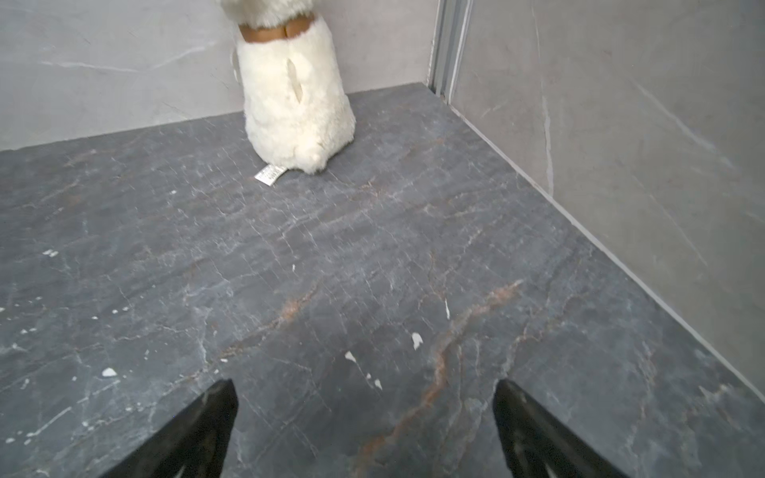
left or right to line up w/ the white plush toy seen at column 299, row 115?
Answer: left
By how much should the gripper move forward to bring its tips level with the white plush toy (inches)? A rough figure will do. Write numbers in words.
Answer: nine inches
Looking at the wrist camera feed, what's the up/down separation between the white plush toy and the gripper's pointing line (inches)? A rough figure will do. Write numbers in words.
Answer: up: three inches
